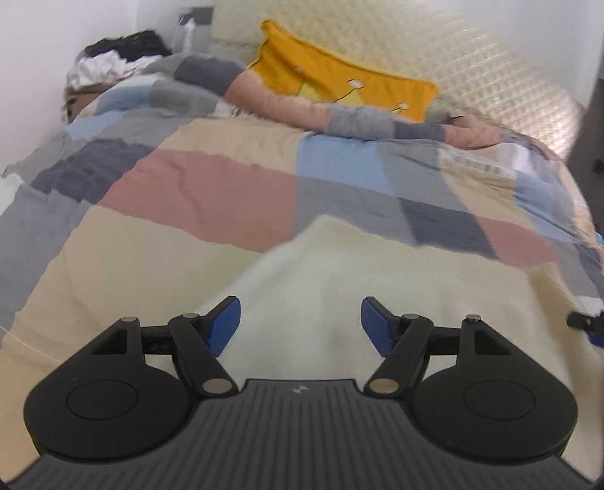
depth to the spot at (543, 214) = 22.2 in.
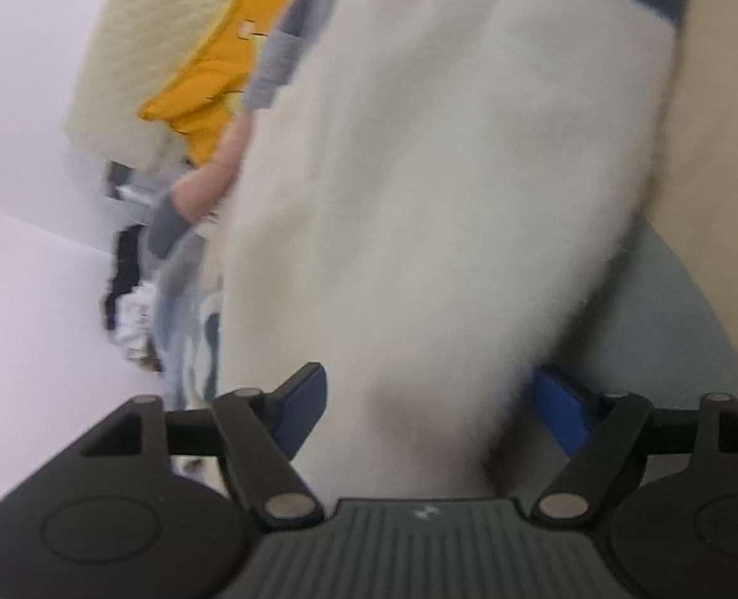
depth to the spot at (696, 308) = 4.6 in.
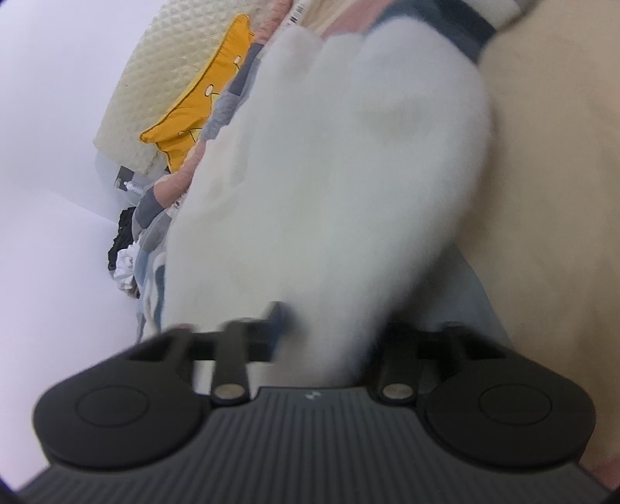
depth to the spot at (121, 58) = 35.4 in.
